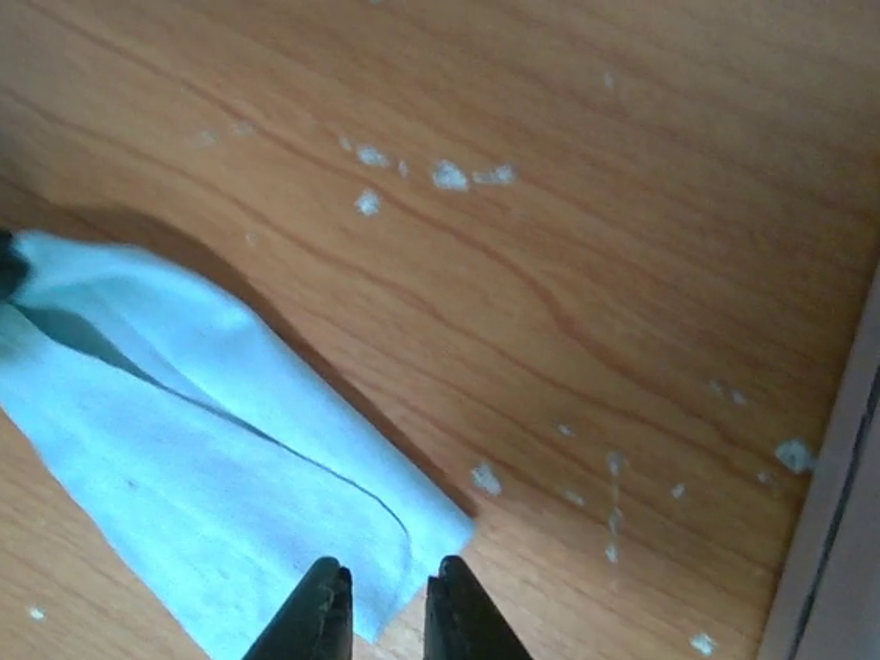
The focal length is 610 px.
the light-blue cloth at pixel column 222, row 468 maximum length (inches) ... 4.3
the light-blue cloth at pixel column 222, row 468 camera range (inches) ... 5.4
